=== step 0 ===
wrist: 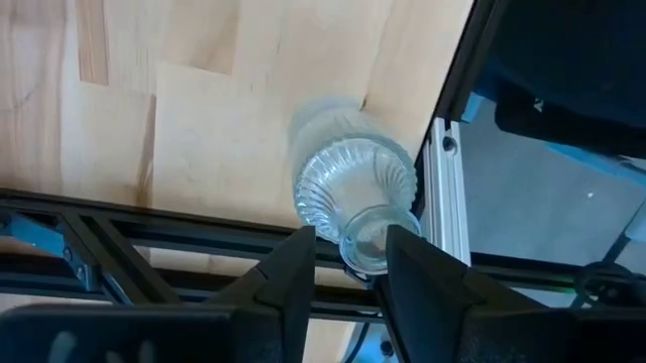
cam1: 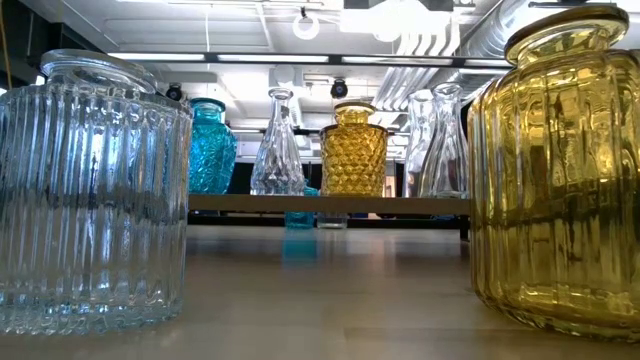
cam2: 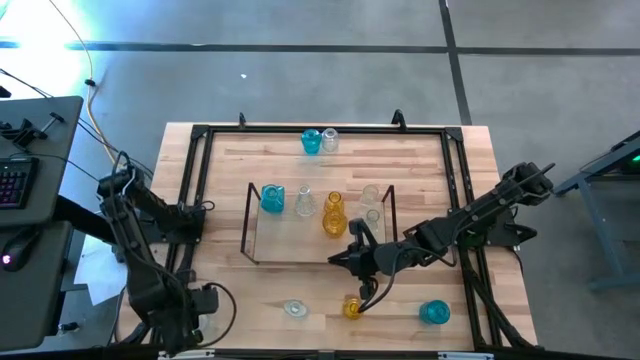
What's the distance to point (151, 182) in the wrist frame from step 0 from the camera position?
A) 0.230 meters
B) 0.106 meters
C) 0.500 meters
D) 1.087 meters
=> A
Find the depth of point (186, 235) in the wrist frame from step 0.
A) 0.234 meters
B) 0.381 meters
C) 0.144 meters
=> A
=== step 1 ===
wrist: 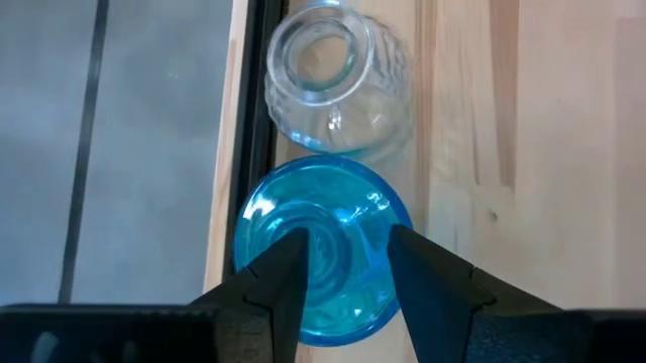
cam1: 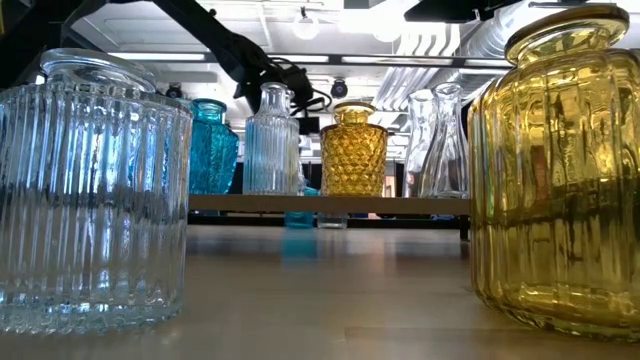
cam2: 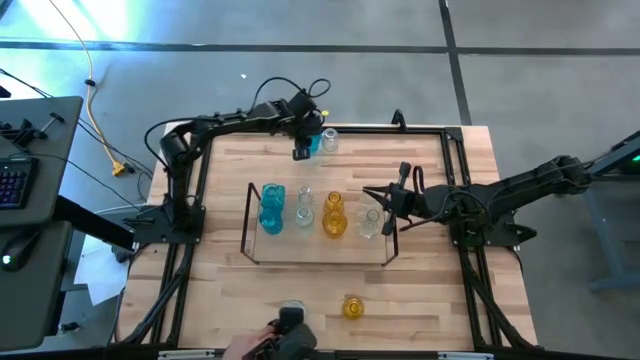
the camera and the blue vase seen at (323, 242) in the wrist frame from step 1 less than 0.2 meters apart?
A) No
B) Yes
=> B
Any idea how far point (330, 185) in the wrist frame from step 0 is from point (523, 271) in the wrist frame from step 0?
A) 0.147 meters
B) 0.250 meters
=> B
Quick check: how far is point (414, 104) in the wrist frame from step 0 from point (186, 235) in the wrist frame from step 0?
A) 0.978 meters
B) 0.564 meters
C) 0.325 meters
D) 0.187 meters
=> D
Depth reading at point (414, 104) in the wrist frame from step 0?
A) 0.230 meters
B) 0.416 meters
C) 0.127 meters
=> A
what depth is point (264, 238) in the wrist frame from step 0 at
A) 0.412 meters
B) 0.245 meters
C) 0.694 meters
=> B
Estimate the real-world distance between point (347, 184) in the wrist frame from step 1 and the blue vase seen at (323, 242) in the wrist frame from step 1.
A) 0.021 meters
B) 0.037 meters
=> A
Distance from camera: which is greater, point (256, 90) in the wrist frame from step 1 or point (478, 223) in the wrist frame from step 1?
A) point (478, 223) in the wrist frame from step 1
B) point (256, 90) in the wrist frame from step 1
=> B
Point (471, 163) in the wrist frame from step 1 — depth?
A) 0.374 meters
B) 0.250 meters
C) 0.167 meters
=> C
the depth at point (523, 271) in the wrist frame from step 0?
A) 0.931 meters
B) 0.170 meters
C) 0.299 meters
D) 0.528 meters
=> C
